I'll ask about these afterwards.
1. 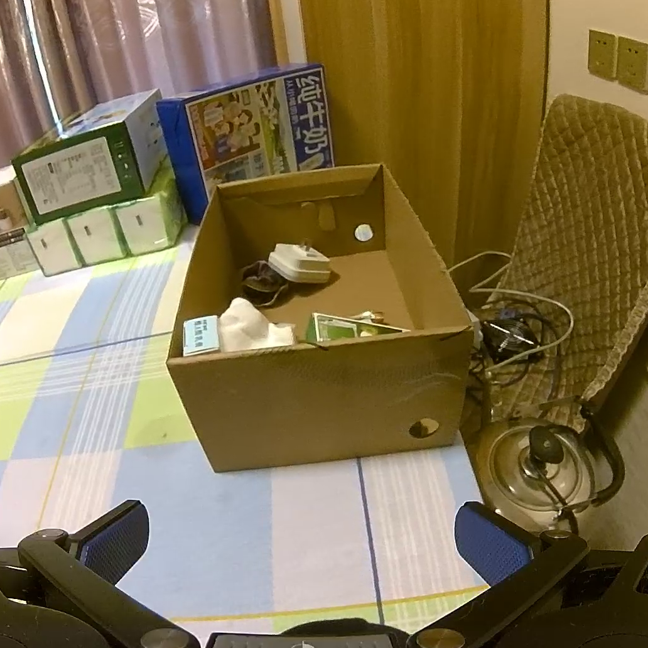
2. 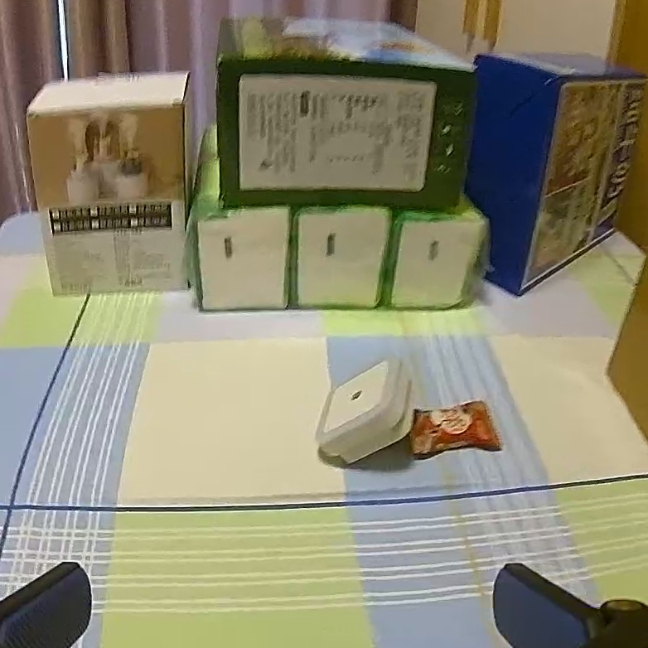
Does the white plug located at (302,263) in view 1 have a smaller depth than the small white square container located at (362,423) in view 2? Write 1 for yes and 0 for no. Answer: 0
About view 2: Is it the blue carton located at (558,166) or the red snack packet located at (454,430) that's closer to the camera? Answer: red snack packet
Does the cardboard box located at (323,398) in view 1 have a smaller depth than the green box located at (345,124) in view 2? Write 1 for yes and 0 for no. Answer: 1
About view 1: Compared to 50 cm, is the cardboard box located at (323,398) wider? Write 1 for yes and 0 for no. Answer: 0
